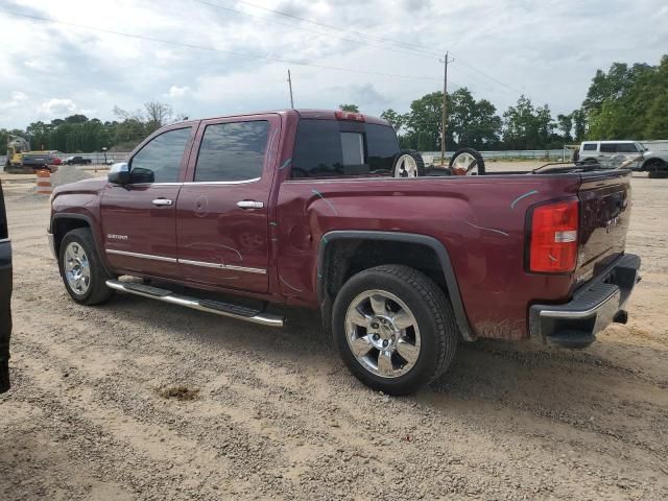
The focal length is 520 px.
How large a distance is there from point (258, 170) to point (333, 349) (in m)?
1.55

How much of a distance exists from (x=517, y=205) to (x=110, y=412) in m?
2.73

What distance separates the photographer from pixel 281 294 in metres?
3.96

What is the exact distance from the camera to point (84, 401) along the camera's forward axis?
11.1 feet

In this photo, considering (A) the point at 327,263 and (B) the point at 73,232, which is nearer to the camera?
(A) the point at 327,263

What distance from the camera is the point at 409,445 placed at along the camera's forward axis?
9.36ft

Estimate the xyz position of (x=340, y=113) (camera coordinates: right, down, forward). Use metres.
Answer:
(0.06, -1.18, 4.47)

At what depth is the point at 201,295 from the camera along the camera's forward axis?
5418 millimetres

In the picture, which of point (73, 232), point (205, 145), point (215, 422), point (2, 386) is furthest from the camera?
point (73, 232)

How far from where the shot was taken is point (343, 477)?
258cm

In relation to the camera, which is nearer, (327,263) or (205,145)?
(327,263)

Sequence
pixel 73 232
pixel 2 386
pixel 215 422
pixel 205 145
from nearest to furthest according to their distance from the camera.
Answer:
pixel 2 386 → pixel 215 422 → pixel 205 145 → pixel 73 232

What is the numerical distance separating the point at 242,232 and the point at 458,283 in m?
1.74

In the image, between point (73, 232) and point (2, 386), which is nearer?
point (2, 386)

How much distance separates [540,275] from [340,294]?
1262mm

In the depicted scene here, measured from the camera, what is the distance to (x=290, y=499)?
2422 millimetres

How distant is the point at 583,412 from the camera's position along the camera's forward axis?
10.3ft

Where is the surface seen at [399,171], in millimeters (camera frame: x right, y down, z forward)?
(603, -729, 4801)

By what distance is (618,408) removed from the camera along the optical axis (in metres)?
3.17

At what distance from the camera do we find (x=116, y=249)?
16.6 feet

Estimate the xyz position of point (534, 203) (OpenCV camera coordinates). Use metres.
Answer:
(1.05, -0.25, 2.72)

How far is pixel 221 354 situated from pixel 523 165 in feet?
158

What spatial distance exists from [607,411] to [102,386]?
330cm
